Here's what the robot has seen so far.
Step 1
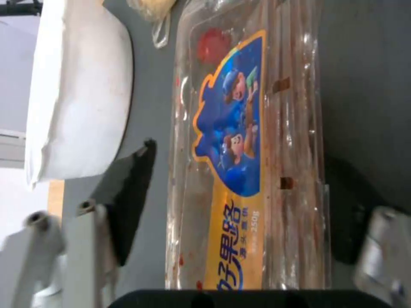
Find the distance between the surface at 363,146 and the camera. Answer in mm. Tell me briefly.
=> About 104 millimetres.
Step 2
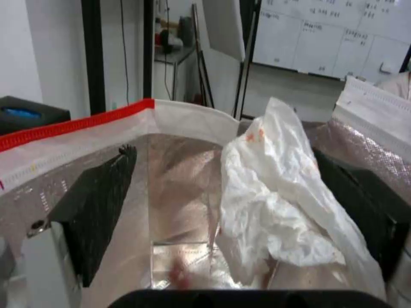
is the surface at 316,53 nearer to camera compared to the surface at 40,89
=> No.
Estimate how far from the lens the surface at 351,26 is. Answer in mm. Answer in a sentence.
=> It's about 2138 millimetres away.
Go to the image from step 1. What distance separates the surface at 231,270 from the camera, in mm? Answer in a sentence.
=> I'd say 113 millimetres.
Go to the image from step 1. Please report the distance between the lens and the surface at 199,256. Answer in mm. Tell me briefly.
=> Maybe 128 millimetres.
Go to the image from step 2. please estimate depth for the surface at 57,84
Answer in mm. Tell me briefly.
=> About 696 millimetres.
